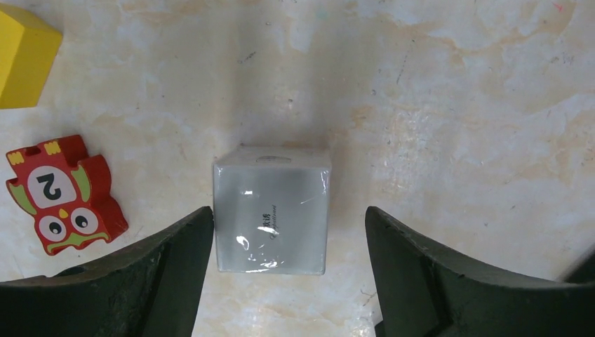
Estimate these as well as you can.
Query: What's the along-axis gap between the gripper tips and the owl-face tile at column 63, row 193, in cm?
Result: approximately 2.7 cm
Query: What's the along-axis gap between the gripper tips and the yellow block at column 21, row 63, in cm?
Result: approximately 6.8 cm
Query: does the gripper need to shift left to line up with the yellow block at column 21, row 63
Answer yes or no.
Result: yes
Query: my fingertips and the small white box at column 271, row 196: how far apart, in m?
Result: approximately 0.017 m
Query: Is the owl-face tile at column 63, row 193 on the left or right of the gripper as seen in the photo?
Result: left
